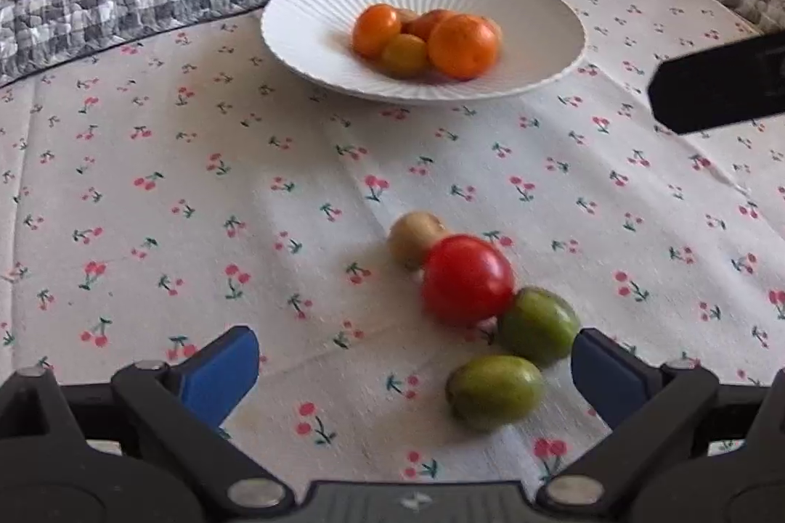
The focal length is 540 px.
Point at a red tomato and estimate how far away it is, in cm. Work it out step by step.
Location: (468, 281)
Edge pixels: (423, 275), (514, 287)
Apparent span = sqrt((514 - 423)^2 + (287 - 275)^2) = 92 px
True span: about 3.7 cm
Distance from the camera = focal length * true span / apparent span = 540 * 3.7 / 92 = 21.7 cm
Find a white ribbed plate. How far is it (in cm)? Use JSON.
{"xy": [306, 22], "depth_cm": 35.2}
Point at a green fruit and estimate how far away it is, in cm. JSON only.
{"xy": [492, 392], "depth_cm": 18.0}
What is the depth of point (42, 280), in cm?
22.4
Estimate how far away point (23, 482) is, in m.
0.05
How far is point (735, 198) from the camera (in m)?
0.28
